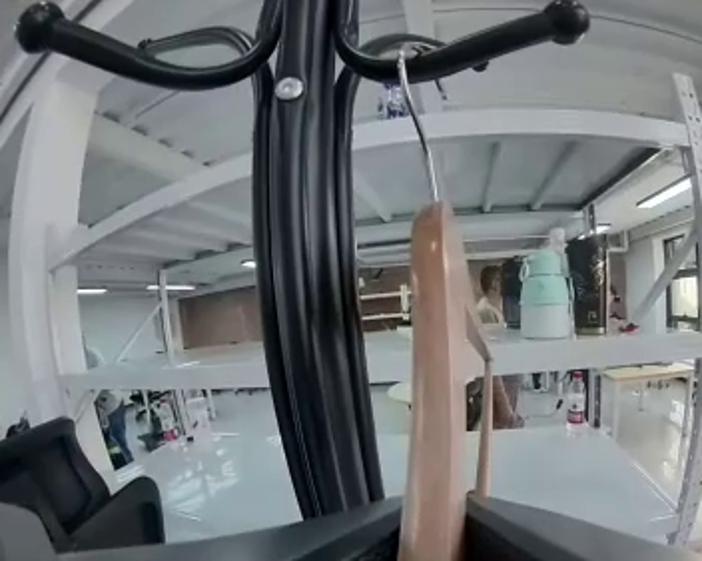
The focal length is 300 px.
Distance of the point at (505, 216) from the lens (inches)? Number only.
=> 39.1
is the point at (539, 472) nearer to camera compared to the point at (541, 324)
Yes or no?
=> no
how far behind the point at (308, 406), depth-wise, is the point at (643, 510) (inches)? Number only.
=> 7.3
